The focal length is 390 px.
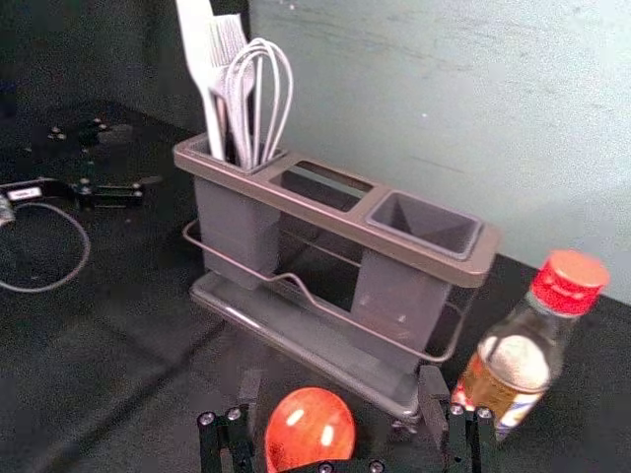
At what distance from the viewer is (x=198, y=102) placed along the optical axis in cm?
91.1

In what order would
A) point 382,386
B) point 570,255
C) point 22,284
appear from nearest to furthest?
1. point 570,255
2. point 382,386
3. point 22,284

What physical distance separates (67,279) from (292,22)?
680 millimetres

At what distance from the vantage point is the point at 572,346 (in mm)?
382

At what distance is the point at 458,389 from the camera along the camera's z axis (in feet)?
0.96

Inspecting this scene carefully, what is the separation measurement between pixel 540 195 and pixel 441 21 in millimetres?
357

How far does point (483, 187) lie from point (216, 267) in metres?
0.59

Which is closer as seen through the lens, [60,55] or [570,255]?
[570,255]

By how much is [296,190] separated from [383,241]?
35.5 cm

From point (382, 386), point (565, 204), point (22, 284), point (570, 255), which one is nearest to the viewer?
point (570, 255)

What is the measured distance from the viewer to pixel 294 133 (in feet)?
3.06

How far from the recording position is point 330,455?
0.862ft

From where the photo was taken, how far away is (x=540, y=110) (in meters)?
0.64

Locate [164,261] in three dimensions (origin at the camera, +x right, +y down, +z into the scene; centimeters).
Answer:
(-16.5, 2.6, 42.3)

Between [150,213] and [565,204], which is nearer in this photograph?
[150,213]

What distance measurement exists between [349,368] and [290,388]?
53mm

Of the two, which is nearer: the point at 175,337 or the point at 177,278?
the point at 175,337

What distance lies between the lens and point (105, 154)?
60.8cm

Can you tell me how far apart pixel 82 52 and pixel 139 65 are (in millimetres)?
105

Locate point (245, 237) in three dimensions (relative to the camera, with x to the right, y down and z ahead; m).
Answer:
(-0.056, 0.000, 0.313)

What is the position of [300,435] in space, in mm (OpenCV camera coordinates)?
(-10, 138, 270)

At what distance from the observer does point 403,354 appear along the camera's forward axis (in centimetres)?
28.3

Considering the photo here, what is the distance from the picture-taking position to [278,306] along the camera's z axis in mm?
378
